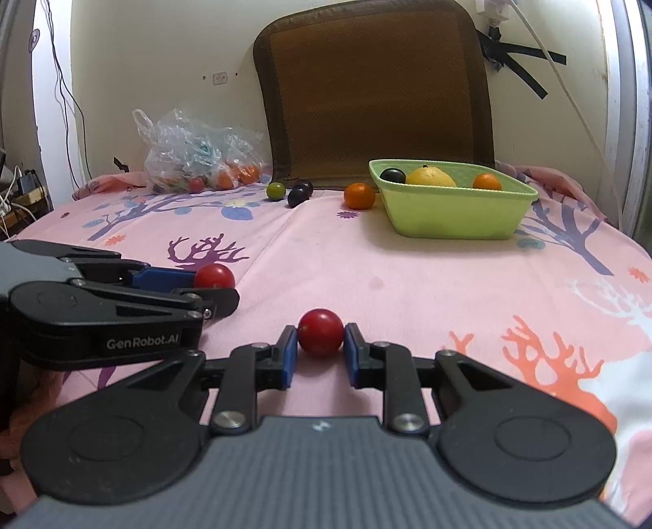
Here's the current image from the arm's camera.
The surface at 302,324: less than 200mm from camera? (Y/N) Y.
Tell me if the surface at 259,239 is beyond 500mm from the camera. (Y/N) N.
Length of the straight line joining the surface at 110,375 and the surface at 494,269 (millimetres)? About 287mm.
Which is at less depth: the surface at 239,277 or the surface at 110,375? The surface at 110,375.
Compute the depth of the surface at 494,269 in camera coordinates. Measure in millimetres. About 218mm.
